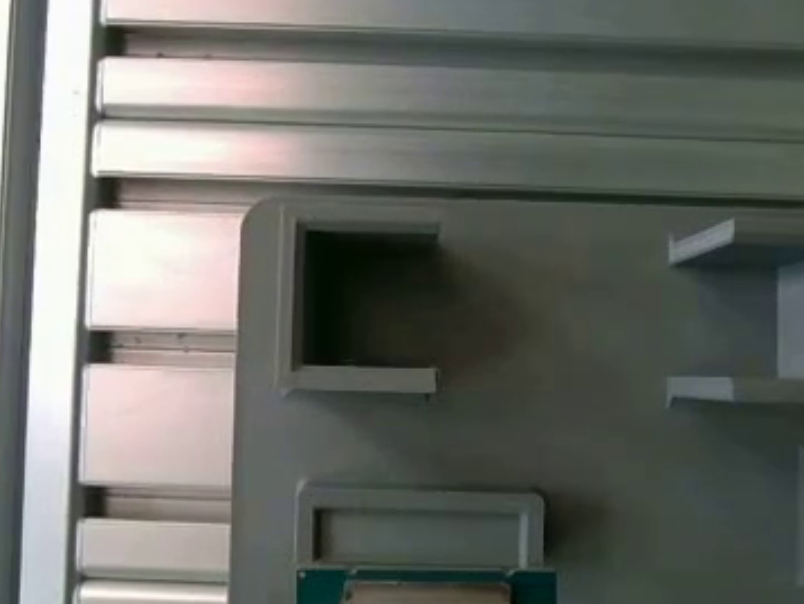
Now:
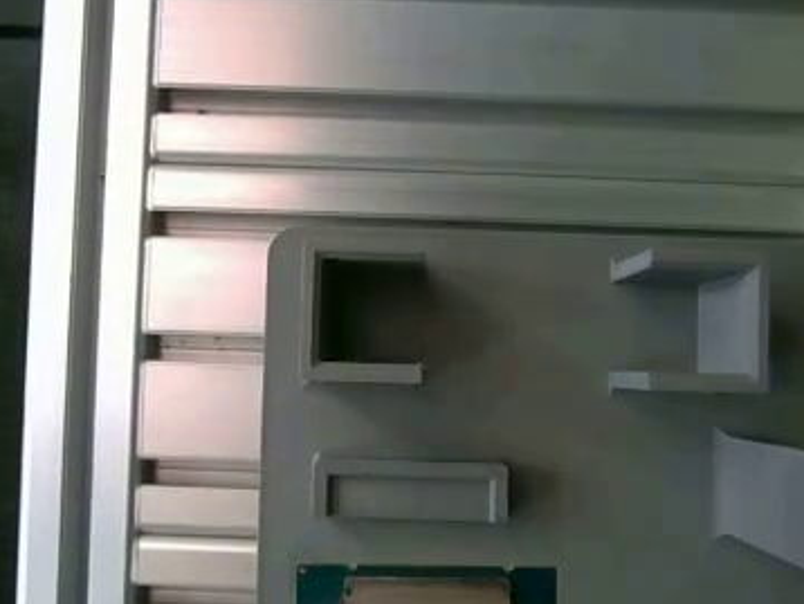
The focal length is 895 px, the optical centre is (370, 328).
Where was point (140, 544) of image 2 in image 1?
[82, 591]
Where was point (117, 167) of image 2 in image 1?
[55, 124]
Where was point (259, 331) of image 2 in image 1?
[231, 326]
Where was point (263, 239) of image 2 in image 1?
[236, 212]
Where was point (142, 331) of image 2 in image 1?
[86, 326]
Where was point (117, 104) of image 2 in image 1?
[56, 46]
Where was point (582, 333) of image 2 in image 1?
[634, 328]
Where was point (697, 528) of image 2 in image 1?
[779, 574]
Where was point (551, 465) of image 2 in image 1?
[595, 494]
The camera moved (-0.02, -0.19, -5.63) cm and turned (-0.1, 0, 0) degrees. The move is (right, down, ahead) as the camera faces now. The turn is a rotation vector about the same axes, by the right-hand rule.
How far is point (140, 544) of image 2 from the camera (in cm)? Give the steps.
Match in image 1: (82, 591)
Lens distortion: small
Corrected for the turn = (82, 591) rotated by (0.1, 0, 0) degrees = (82, 589)
Disparity in x = 82 − 140 = -58 px
Pixels from centre = 82 − 370 = -288 px
Depth = (focal length × move right − pixels from centre × move ahead) ÷ disparity = (895 × (-0.02) − (-288) × (-5.63)) ÷ (-58) = (-17.9 − 1621.44) ÷ (-58) = -1639.34 ÷ (-58) = 28.3 cm
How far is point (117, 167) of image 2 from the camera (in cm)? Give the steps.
Match in image 1: (55, 124)
Lens distortion: small
Corrected for the turn = (55, 124) rotated by (0.1, 0, 0) degrees = (55, 122)
Disparity in x = 55 − 117 = -62 px
Pixels from centre = 55 − 370 = -315 px
Depth = (focal length × move right − pixels from centre × move ahead) ÷ disparity = (895 × (-0.02) − (-315) × (-5.63)) ÷ (-62) = (-17.9 − 1773.45) ÷ (-62) = -1791.35 ÷ (-62) = 28.9 cm
